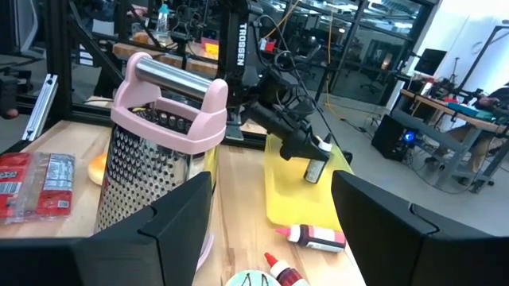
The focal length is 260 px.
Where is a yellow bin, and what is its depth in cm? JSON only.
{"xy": [299, 199], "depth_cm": 53.4}
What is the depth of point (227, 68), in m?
0.589
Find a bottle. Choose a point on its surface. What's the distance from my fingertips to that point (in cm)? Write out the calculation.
Where the fingertips would meet: at (278, 184), depth ≈ 10.9 cm
Bottle: at (320, 238), depth ≈ 41.7 cm
Forward = object depth - fingertip depth = 41.7 - 10.9 = 30.8 cm
Right of the fingertips ≈ 9.9 cm
Down from the fingertips ≈ 14.0 cm
Straight-line distance = sqrt(forward^2 + right^2 + down^2) = sqrt(30.8^2 + 9.9^2 + 14.0^2) = 35.3 cm
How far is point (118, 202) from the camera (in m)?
0.281
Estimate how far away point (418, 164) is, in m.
3.312
